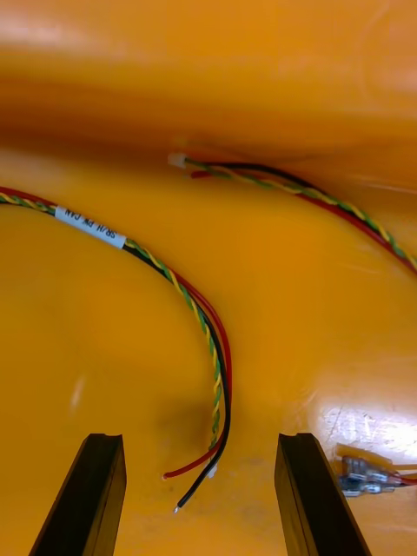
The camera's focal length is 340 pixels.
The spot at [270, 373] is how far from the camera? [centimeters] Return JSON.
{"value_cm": 12.4}

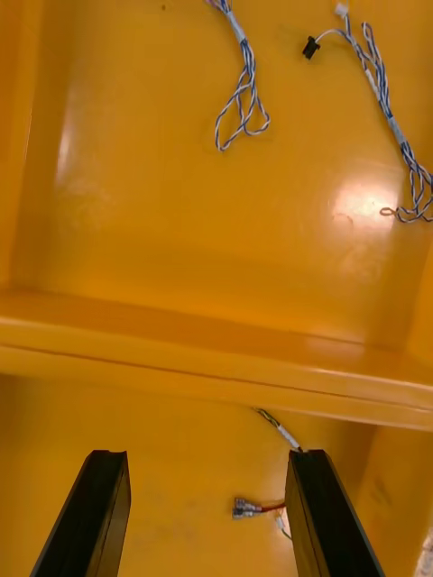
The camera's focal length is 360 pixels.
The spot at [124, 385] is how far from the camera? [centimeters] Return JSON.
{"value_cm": 19.8}

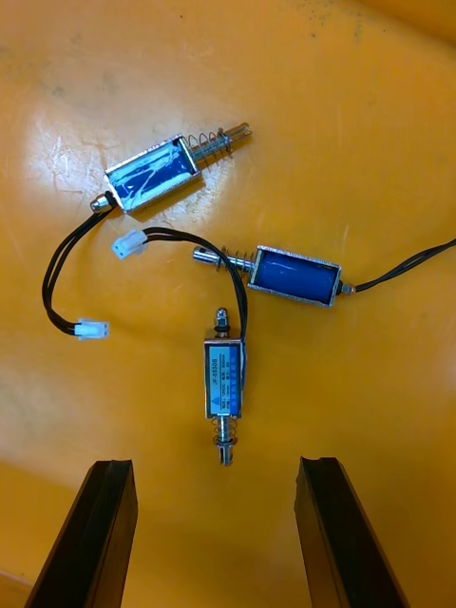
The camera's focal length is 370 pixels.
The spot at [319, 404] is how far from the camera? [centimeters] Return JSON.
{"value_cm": 15.1}

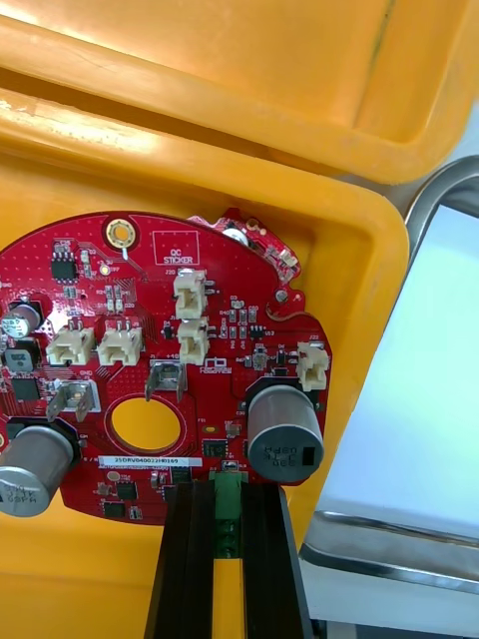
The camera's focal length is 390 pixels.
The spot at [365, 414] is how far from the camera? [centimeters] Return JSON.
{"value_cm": 25.2}

